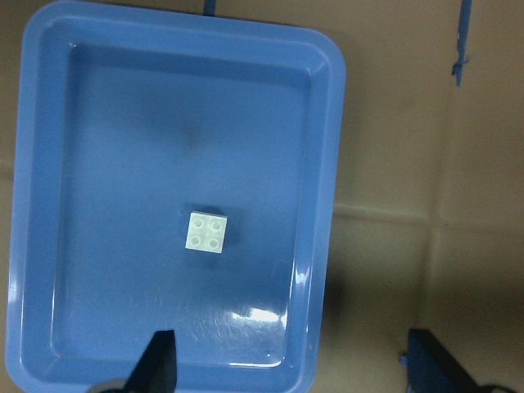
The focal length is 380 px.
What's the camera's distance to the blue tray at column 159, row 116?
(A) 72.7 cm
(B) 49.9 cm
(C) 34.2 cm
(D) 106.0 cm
C
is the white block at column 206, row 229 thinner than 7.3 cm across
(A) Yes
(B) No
A
